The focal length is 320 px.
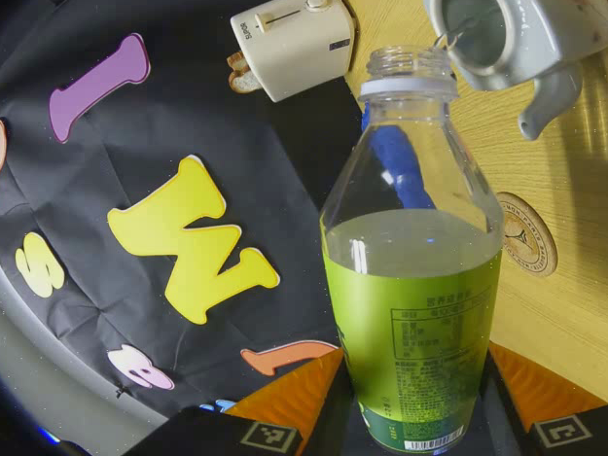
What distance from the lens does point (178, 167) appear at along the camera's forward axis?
58.5 centimetres

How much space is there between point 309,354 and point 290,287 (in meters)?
0.209

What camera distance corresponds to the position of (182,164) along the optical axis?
58.2 cm

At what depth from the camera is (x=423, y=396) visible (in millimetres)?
90

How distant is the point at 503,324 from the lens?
49.0 cm

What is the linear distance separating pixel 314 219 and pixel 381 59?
515 millimetres

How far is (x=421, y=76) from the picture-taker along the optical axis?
3.16 inches

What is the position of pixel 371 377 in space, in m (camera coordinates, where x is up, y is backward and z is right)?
(-0.062, -0.099, 0.020)

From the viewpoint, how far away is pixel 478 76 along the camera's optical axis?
0.103m

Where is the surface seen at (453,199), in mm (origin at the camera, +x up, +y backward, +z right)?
(9, -78, 42)

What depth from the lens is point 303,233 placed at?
1.992 ft

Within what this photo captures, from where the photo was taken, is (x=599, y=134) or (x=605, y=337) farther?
(x=605, y=337)

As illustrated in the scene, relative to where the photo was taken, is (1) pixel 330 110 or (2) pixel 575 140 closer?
(2) pixel 575 140

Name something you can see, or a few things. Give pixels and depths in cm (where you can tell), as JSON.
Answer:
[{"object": "water bottle", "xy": [411, 254]}, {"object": "open teapot", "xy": [514, 20], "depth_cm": 6.4}]

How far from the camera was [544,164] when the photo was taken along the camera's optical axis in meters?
0.183

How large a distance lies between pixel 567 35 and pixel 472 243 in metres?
0.093

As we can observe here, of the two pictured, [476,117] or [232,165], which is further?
[232,165]

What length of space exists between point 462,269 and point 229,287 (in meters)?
0.623
